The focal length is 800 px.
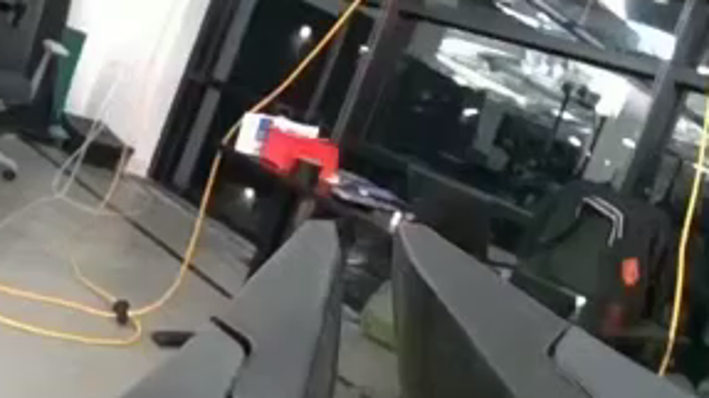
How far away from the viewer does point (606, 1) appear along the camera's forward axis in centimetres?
394.6

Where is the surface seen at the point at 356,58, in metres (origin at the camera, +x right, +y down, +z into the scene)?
(0.006, -0.830, 4.663)

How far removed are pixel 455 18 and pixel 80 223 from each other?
228.9 centimetres

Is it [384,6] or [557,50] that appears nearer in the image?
[557,50]

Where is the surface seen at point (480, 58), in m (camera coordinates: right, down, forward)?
(0.663, -0.758, 4.294)

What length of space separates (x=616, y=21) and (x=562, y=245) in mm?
1219

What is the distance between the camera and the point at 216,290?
151.96 inches

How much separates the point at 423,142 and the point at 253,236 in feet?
4.454

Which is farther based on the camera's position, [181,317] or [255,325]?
[181,317]

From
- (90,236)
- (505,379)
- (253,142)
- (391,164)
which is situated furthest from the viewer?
(391,164)

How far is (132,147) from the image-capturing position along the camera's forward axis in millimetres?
5534

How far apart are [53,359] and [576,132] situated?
2.607 metres

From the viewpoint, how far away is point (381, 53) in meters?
4.575

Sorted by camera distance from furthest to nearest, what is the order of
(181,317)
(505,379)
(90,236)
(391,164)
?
(391,164) > (90,236) > (181,317) > (505,379)

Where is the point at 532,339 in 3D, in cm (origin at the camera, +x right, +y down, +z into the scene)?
(1.6, 1.2, 7.5)

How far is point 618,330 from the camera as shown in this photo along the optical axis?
228.7 cm

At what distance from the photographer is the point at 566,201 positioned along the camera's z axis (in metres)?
3.536

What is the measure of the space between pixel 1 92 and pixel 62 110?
1489mm

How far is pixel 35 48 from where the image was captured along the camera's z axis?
397.6 centimetres

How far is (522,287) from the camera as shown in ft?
7.329

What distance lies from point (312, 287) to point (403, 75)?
4.528 metres

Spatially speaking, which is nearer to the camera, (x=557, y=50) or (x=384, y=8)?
(x=557, y=50)

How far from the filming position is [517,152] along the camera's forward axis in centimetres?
410.9
